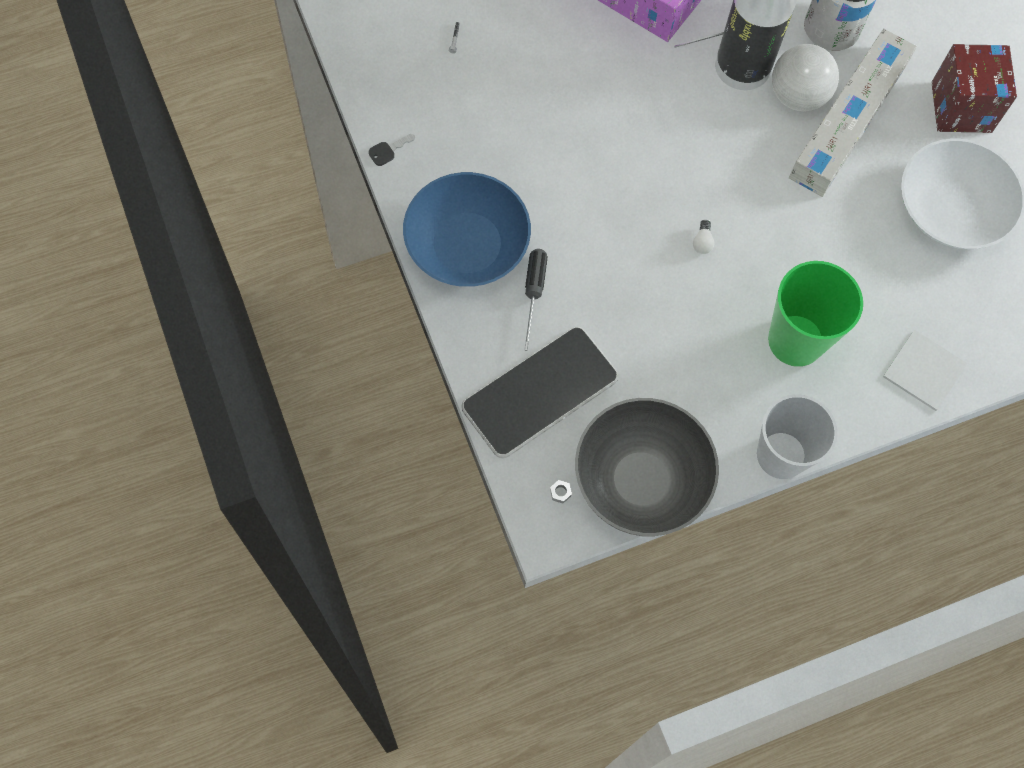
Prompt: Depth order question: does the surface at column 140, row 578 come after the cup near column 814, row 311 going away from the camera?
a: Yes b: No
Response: a

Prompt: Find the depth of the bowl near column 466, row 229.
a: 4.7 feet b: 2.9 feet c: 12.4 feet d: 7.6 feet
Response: a

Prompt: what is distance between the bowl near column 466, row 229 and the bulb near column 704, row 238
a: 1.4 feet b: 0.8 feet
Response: b

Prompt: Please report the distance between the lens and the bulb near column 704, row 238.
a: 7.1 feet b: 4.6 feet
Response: b

